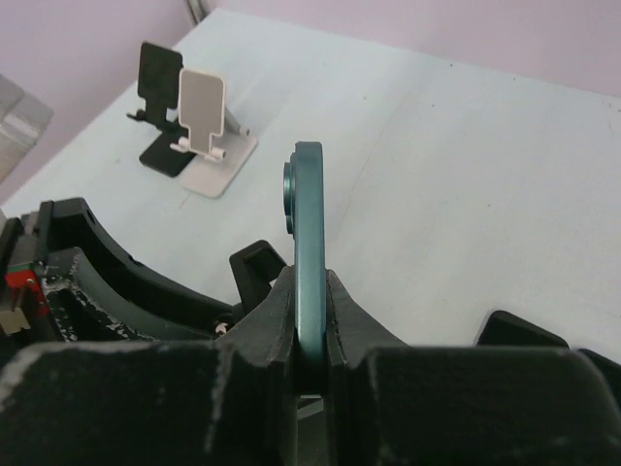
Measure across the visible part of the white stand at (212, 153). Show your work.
Actual size ≈ 14.4 cm
Endpoints: (207, 196), (222, 79)
Size in pixels = sqrt((222 - 207)^2 + (196 - 79)^2) = 118 px
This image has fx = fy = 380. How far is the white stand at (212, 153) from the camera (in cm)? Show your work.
Distance = focal length * actual size / size in pixels = 380 * 14.4 / 118 = 46.4 cm
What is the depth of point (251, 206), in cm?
47.3
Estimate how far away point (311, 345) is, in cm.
9.3
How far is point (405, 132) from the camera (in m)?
0.504
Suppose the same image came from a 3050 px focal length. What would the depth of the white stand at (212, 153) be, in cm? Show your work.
Distance = focal length * actual size / size in pixels = 3050 * 14.4 / 118 = 372.2 cm
